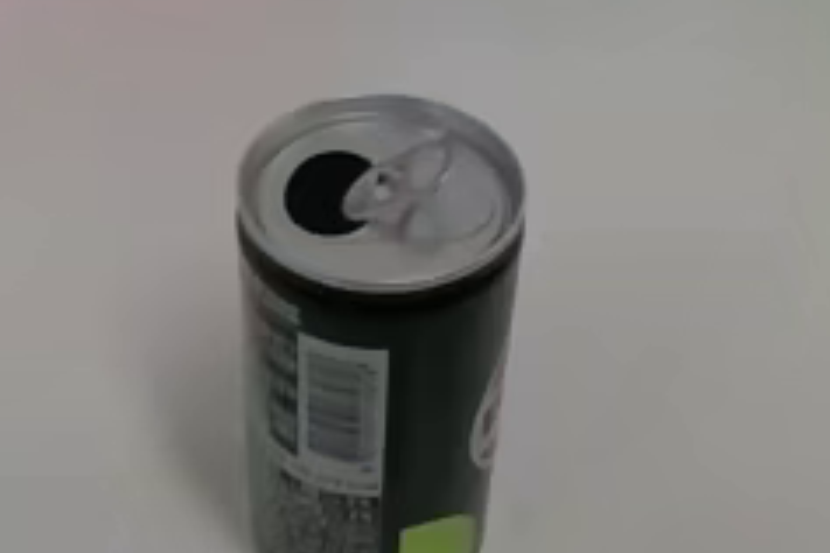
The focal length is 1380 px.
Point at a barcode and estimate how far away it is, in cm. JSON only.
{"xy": [341, 404], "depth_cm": 24.8}
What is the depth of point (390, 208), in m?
0.248
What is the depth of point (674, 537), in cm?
31.3
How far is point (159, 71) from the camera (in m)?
0.440
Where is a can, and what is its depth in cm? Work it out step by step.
Location: (376, 271)
Endpoints: (246, 358), (506, 358)
Size in pixels = 506 − 246 = 260 px
Physical size ≈ 4.8 cm
Distance = focal length × physical size / size in pixels = 1380 × 4.8 / 260 = 25.5 cm
